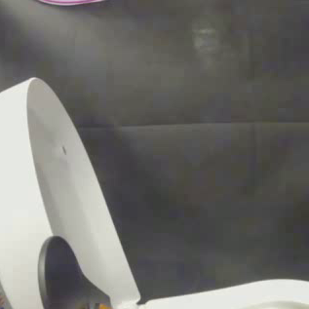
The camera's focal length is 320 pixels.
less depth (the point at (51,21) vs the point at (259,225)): the point at (51,21)
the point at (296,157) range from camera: 0.752 m
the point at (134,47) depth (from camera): 0.681 m
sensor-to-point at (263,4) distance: 0.685 m
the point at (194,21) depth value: 0.681 m
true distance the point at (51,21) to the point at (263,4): 0.515 m
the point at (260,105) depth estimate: 0.727 m
